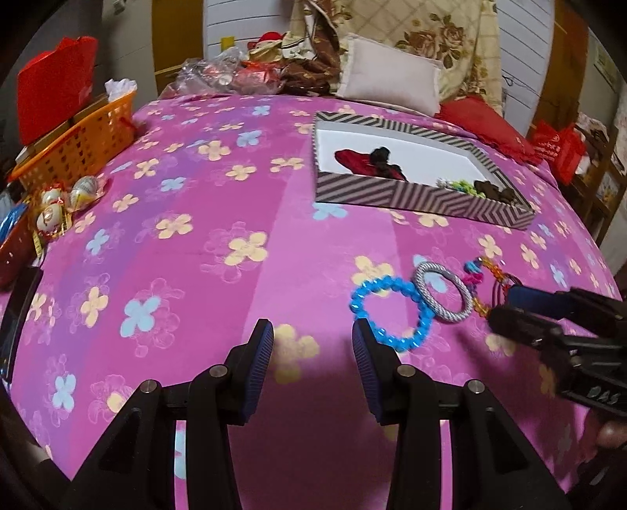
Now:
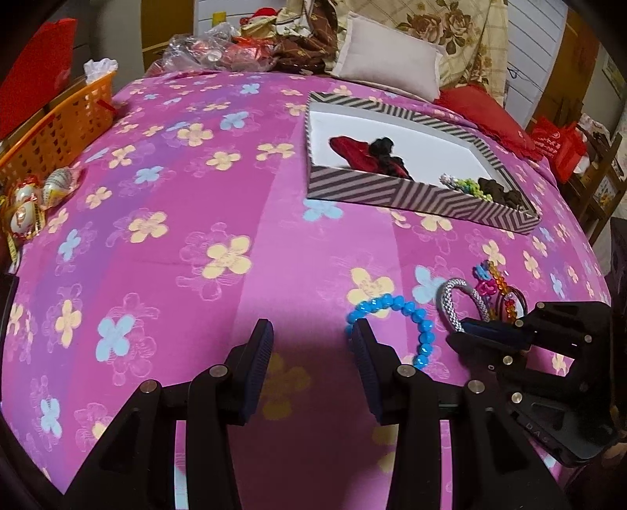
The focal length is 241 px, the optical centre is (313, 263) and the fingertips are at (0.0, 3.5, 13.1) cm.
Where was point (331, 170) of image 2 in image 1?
[335, 175]
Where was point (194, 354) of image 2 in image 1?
[214, 328]
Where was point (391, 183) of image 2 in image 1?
[389, 184]
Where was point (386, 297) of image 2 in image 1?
[387, 279]
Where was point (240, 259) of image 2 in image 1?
[257, 250]
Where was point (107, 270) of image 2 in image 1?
[135, 261]
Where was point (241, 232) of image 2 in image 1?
[259, 229]
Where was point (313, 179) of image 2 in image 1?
[320, 184]
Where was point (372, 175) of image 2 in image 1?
[371, 178]
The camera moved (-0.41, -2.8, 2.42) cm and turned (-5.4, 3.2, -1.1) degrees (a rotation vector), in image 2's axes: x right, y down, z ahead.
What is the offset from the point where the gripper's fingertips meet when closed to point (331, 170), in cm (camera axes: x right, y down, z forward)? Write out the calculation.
Match in image 1: (335, 175)
Lens distortion: small
Without the rotation = (335, 175) rotated by (5.4, -3.2, 1.1) degrees = (324, 149)
Parallax in y = 149 - 170 = -21 px
Pixels from centre = 149 - 263 = -114 px
Depth = (focal length × move down - pixels from centre × move ahead) / parallax = (241 × (-2.8) - (-114) × 2.42) / (-21) = (-674.8 - (-275.88)) / (-21) = -398.92 / (-21) = 19.0 cm
Right of the camera ≈ 1.5 cm
Down from the camera ≈ -7.8 cm
From the fingertips = (right, down, depth) - fingertips = (1.5, -7.8, 19.0) - (0.0, 3.5, 13.1) = (1.5, -11.3, 5.9) cm
If I closed now, would that point be between the fingertips? no
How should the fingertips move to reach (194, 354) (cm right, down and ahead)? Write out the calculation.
Match in image 1: (214, 328)
Lens distortion: too large to triangulate
Depth by eye ≈ 12.8 cm
Right of the camera ≈ -7.3 cm
Down from the camera ≈ 5.6 cm
From the fingertips = (right, down, depth) - fingertips = (-7.3, 5.6, 12.8) - (0.0, 3.5, 13.1) = (-7.3, 2.1, -0.3) cm
If I closed now, would that point be between the fingertips? no
